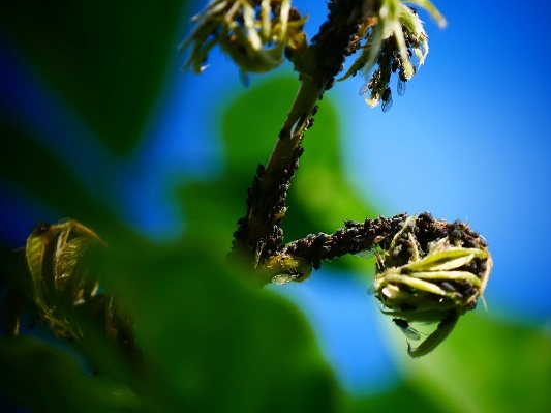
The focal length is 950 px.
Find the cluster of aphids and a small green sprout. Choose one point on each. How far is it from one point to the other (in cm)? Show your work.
Cluster of aphids: at (346, 239), depth ≈ 16.1 cm
Small green sprout: at (430, 283), depth ≈ 15.3 cm
Gap across the image ≈ 1.5 cm
Depth gap = 16.1 − 15.3 = 0.8 cm
Total distance = √(gap across the image² + depth gap²) = √(1.5² + 0.8²) = 1.7 cm
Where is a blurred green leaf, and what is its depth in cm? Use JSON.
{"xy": [217, 335], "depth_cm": 14.0}
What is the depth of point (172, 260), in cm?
13.0
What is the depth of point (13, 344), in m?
0.15
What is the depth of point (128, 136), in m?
0.12
